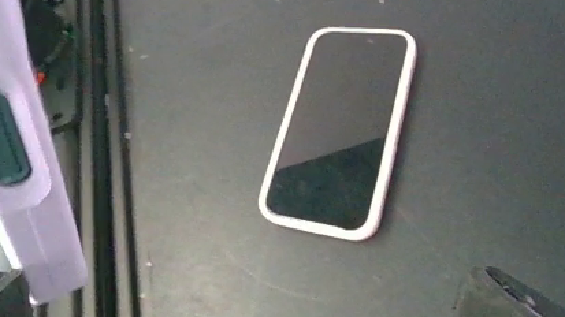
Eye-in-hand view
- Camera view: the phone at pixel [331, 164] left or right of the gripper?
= right
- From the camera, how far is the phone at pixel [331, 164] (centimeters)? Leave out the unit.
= 34.3
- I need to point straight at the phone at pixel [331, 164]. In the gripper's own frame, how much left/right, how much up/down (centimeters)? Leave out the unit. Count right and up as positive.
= (5.8, -10.8)
